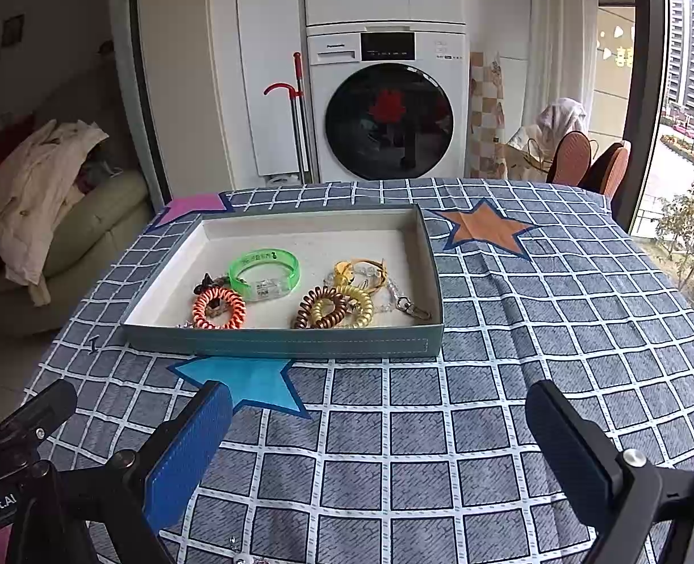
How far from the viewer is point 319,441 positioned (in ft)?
0.72

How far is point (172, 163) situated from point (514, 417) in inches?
48.86

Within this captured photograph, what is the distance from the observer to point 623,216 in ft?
3.00

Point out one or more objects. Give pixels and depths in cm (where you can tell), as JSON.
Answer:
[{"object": "blue checked tabletop", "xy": [444, 465], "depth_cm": 19.6}, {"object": "shallow grey-green tray", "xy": [296, 343], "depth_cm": 26.7}, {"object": "orange coil tie", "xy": [220, 309]}, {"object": "translucent green bangle", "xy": [265, 273]}]

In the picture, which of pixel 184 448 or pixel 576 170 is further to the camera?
pixel 576 170

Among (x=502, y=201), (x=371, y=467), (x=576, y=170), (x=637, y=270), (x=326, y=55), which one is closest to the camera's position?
(x=371, y=467)

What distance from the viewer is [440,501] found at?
176 mm

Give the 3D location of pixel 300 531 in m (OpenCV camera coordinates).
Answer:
(-0.031, 0.147, 0.167)

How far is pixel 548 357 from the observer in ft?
0.81

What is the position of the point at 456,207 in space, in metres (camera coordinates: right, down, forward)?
(0.156, -0.108, 0.474)

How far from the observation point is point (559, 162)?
767mm

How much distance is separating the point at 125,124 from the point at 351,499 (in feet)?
4.50

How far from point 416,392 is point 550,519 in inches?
5.31

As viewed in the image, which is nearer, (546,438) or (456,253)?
(546,438)

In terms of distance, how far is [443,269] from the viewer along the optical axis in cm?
36.1

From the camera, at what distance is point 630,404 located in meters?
0.20

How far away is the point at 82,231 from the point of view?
2.721 feet

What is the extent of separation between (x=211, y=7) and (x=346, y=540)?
48.68 inches
